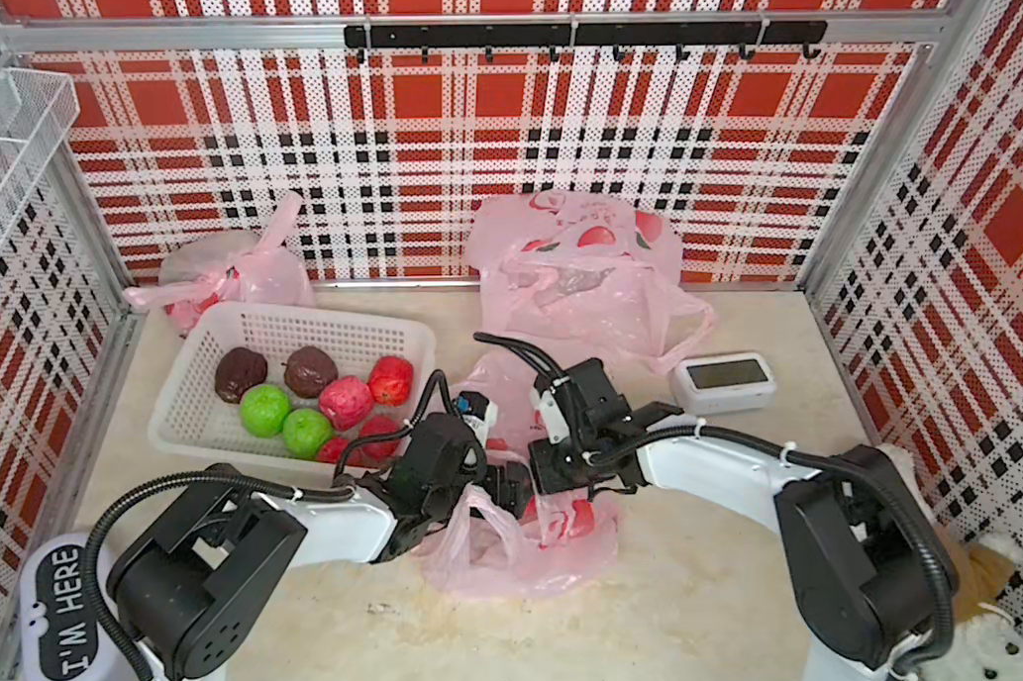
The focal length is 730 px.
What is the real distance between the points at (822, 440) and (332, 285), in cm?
81.7
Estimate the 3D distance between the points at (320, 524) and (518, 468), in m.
0.327
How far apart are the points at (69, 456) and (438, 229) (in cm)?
67.2
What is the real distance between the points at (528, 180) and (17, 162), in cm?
69.8
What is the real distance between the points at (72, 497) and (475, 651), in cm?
59.6
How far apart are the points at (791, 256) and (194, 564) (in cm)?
109.6
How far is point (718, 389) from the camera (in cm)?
103.7
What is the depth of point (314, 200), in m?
1.161
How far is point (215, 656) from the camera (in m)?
0.503
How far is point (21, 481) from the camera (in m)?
0.987
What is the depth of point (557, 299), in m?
1.193
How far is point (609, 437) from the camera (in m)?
0.711
